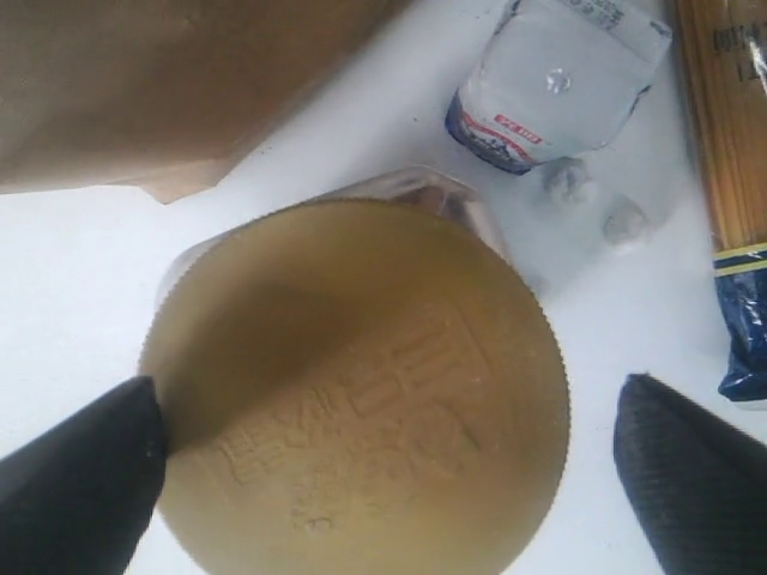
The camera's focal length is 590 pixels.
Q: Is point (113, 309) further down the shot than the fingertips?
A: No.
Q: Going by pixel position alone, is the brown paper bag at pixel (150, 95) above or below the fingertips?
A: Above.
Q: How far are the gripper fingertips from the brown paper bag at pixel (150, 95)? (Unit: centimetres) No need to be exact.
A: 10 centimeters.
